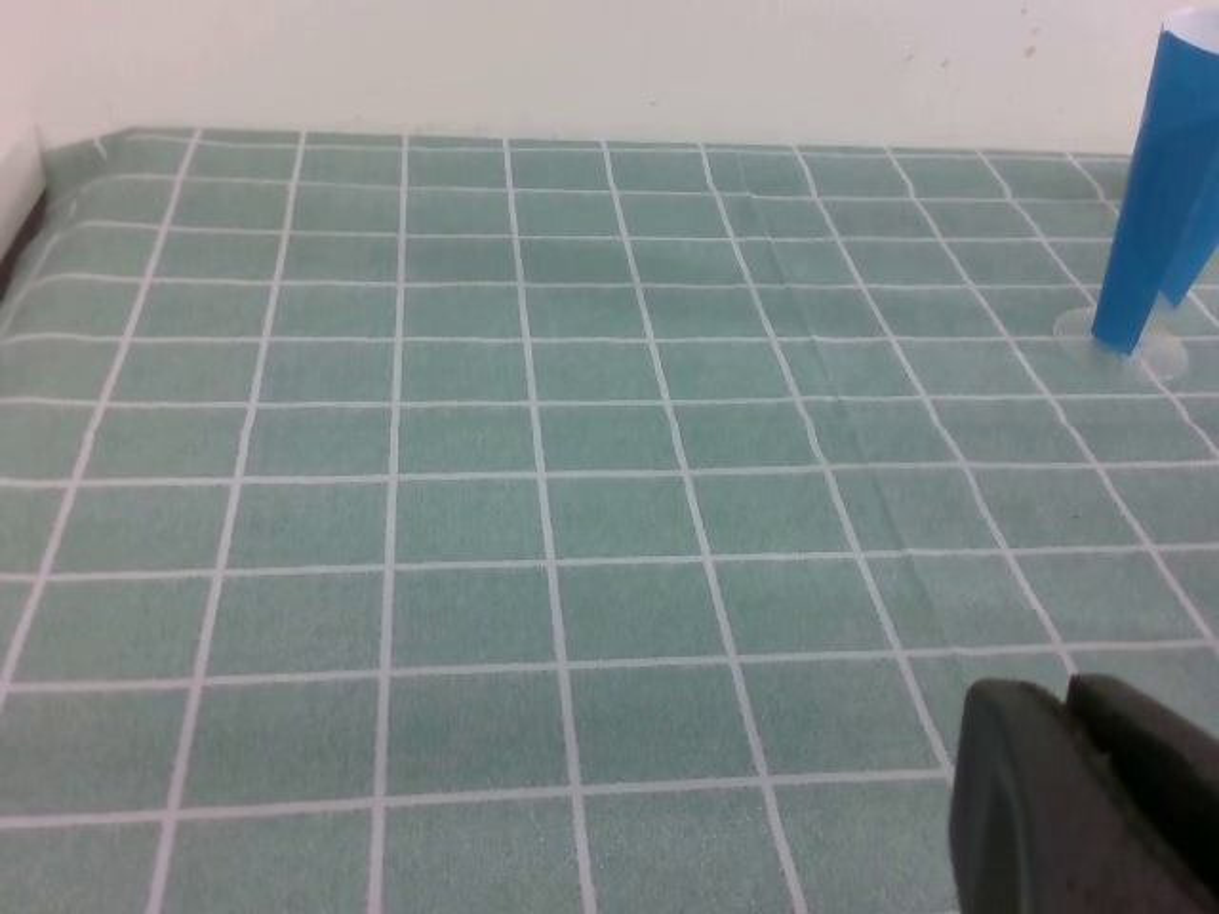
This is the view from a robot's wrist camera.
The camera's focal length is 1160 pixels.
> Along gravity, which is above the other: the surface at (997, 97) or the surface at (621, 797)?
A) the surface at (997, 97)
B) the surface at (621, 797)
A
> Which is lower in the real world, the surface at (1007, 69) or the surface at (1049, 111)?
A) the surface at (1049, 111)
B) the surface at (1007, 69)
A
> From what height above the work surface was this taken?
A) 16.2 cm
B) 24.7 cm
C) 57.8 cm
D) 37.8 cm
B
